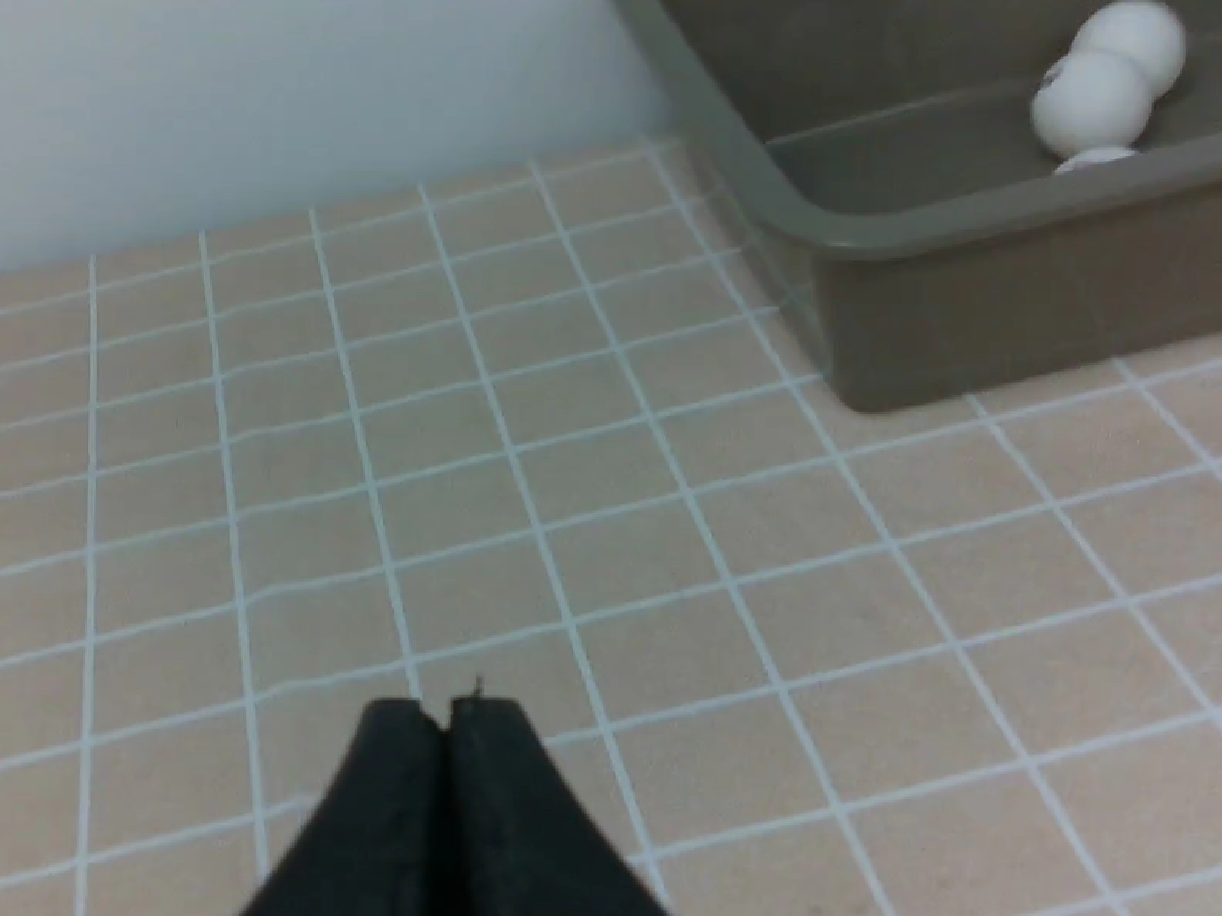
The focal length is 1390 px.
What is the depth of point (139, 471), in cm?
48.9
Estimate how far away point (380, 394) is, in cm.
49.7
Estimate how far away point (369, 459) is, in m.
0.472
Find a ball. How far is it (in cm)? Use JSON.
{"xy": [1131, 28], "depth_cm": 52.0}
